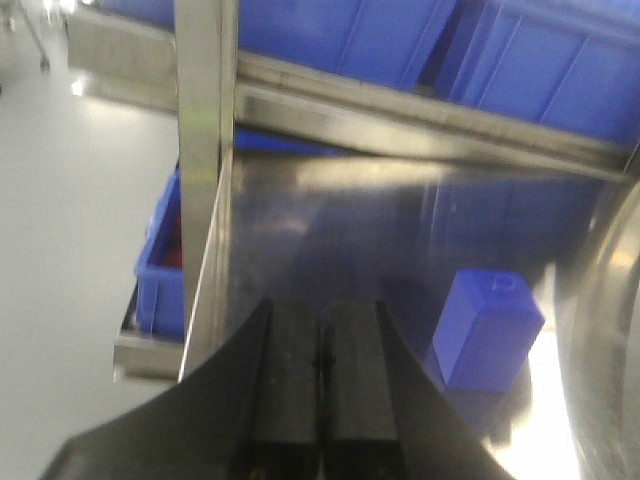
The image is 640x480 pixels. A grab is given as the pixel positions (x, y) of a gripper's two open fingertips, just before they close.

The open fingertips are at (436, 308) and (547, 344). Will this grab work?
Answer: Yes

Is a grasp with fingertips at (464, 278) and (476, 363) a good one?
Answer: Yes

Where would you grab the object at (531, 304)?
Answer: [[431, 290], [552, 348]]

